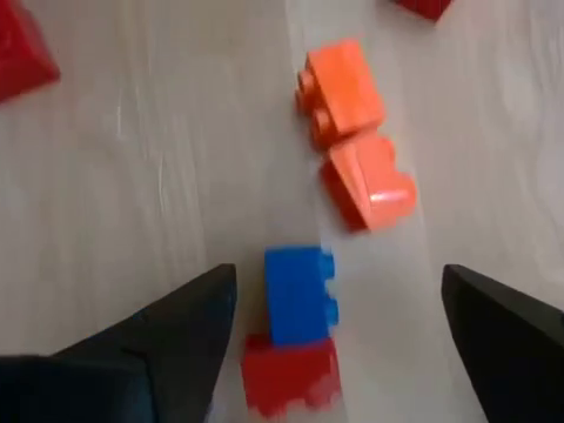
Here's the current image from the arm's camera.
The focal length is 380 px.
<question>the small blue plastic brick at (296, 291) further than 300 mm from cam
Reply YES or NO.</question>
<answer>NO</answer>
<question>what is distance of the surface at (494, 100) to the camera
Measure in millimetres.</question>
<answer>168 mm</answer>
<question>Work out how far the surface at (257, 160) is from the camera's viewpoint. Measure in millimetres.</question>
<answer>162 mm</answer>
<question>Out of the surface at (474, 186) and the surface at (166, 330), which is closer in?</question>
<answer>the surface at (166, 330)</answer>
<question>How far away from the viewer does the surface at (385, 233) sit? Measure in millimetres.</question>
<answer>160 mm</answer>
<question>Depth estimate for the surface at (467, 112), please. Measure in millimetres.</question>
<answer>167 mm</answer>
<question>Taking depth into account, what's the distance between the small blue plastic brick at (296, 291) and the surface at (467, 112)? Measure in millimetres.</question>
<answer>114 mm</answer>
